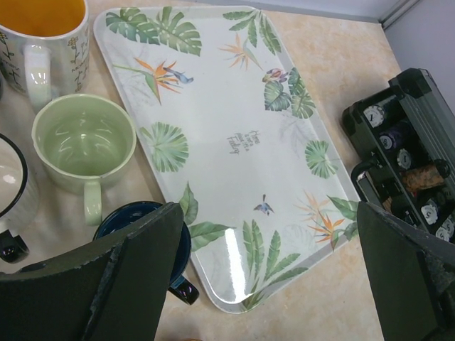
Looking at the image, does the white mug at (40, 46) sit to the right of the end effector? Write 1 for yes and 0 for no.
0
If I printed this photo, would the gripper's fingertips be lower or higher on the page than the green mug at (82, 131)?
In the photo, the gripper's fingertips appear lower than the green mug at (82, 131).
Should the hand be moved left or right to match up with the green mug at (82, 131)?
Left.
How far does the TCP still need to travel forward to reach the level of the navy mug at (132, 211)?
Approx. 8.0 cm.
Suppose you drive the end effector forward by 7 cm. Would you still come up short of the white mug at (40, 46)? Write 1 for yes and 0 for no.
1
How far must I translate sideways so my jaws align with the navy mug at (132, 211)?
It comes to 13.3 cm to the left.
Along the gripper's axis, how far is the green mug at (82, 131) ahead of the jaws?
About 18.0 cm.
